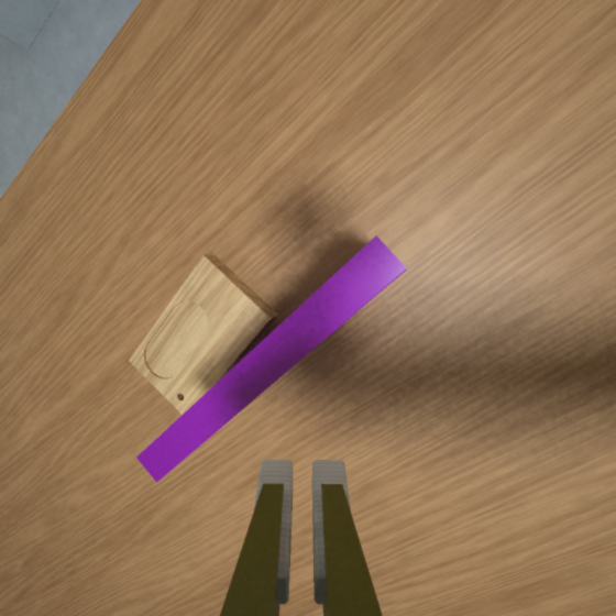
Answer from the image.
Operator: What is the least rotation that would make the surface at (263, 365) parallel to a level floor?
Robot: 0°
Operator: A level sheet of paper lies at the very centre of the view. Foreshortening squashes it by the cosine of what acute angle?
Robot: 17°
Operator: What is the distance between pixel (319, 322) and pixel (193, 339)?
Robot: 221mm
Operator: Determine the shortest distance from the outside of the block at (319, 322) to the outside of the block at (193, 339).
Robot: 12mm
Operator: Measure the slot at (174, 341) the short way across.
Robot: 48mm
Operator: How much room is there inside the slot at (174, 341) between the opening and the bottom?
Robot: 3mm
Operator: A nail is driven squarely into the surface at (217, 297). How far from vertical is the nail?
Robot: 0°
